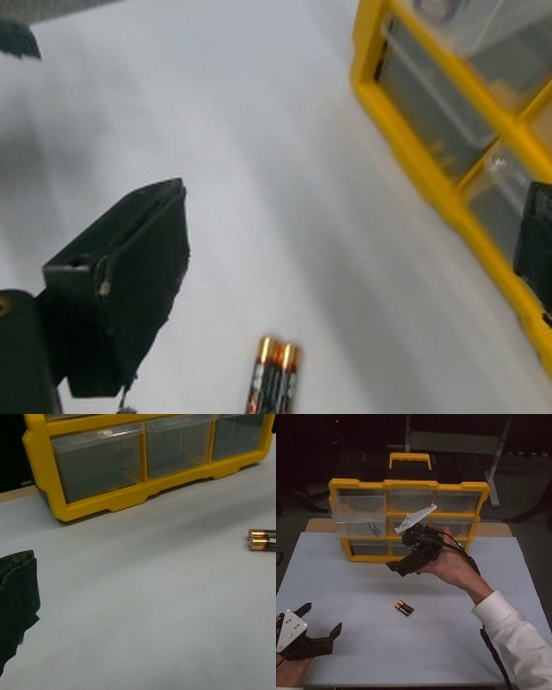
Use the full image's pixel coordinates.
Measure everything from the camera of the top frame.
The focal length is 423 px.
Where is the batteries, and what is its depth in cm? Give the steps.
Position in the image: (273, 379)
Edge pixels: (253, 373), (296, 382)
Size in the image = √((296 - 253)² + (382 - 373)²) = 44 px
True size ≈ 2.9 cm
Distance = focal length · true size / size in the image = 423 · 2.9 / 44 = 27.9 cm
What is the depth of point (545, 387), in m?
0.291
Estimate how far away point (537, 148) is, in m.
0.230
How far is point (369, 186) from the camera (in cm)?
35.0
